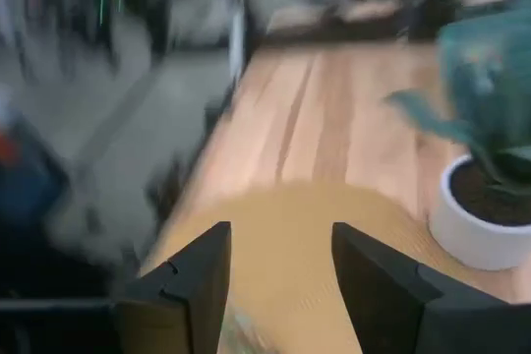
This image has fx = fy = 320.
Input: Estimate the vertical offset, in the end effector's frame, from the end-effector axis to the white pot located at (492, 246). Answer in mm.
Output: The gripper's vertical error to the white pot located at (492, 246), expressed in its own frame, is 99 millimetres down.
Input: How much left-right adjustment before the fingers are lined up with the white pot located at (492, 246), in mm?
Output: The TCP must translate sideways to align with the white pot located at (492, 246), by 203 millimetres to the right.
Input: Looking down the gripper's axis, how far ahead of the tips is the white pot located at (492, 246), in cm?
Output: Projected onto the approach axis, the distance from the fingertips to the white pot located at (492, 246) comes to 14.8 centimetres.
